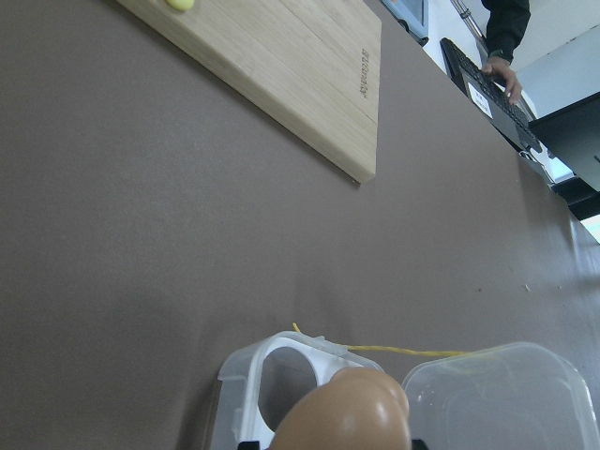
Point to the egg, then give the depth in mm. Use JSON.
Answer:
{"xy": [346, 412], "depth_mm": 144}

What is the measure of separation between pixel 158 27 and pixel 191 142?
0.257ft

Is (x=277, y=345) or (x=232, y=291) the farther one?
(x=232, y=291)

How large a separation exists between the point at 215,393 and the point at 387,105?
36.7 centimetres

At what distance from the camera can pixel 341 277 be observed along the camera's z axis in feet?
1.071

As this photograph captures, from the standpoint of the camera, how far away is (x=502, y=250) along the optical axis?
564mm

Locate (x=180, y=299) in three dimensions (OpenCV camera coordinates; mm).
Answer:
(-63, 38, 230)

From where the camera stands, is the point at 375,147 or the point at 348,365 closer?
the point at 348,365

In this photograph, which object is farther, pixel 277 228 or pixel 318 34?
pixel 318 34

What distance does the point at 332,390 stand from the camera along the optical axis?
15.4cm

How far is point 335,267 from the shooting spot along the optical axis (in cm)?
32.5

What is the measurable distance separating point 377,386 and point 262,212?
6.27 inches

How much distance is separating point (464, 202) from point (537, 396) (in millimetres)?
349

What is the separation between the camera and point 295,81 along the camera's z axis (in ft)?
1.128

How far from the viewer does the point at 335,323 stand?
30.4 centimetres

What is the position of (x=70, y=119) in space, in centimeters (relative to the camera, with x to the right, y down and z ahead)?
(-11.7, -5.5, 22.2)

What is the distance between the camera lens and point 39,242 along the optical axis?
0.193 metres

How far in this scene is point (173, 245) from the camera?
9.37 inches
